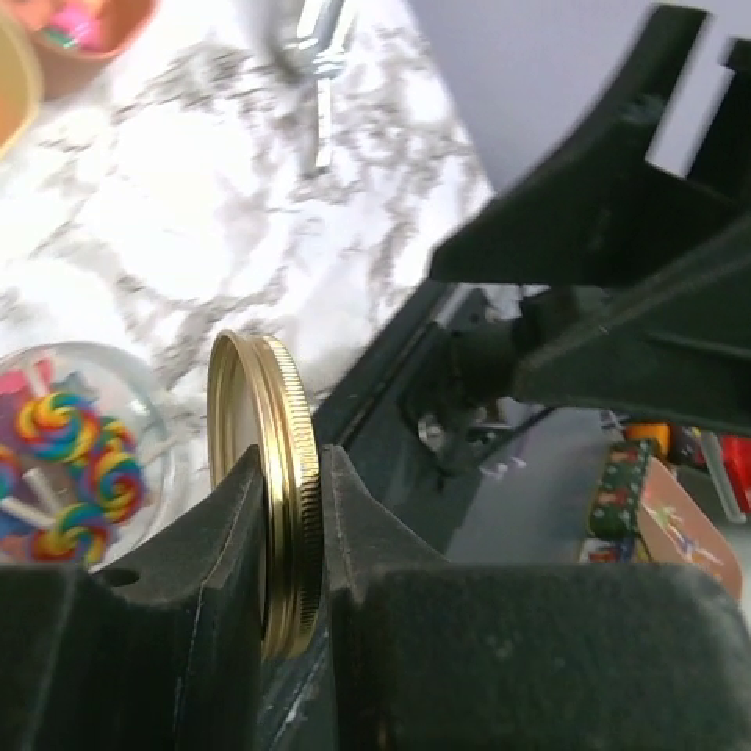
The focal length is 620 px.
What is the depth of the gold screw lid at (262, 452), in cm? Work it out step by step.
Actual span ≈ 7.1 cm
Opposite edges: (253, 336), (279, 657)
Span in the image = √((279 - 253)² + (657 - 336)²) = 322 px
Distance from the camera = focal length × actual span / span in the image = 620 × 7.1 / 322 = 13.7 cm
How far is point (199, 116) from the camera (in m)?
0.36
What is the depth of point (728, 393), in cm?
17.1
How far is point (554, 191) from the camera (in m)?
0.22
